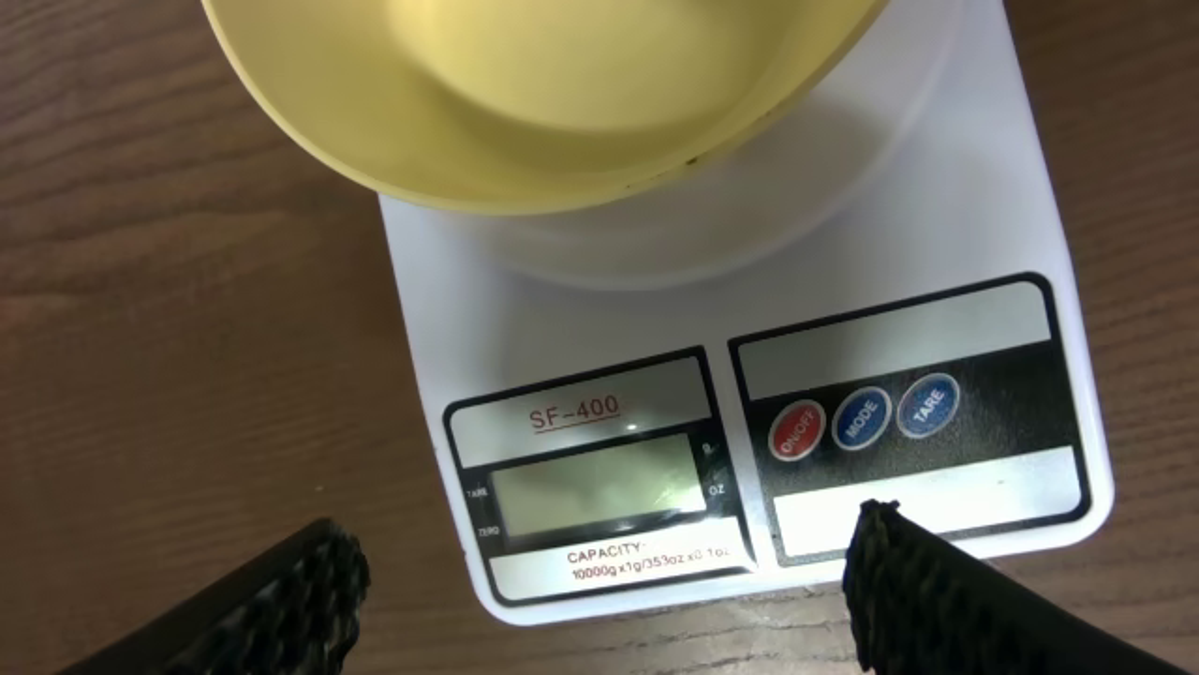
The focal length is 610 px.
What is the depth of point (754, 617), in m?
0.160
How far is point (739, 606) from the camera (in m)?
0.161
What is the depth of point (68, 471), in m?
0.206
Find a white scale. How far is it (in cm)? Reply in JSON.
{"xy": [900, 246], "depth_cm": 13.3}
